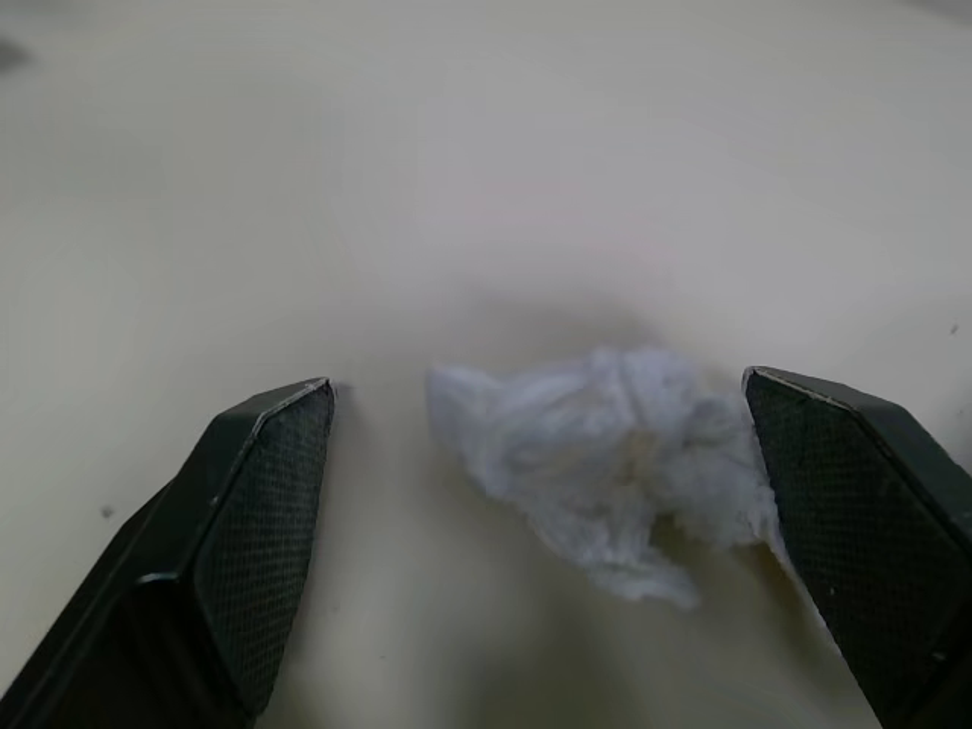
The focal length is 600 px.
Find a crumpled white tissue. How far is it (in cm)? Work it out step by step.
Position in the image: (608, 465)
Opposite edges: (597, 349), (624, 597)
Span in pixels = √((624 - 597)² + (597 - 349)²) = 249 px
True span ≈ 3.6 cm
Distance = focal length × true span / span in pixels = 600 × 3.6 / 249 = 8.7 cm
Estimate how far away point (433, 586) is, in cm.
8.7
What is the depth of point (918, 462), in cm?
6.4
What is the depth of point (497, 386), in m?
0.096
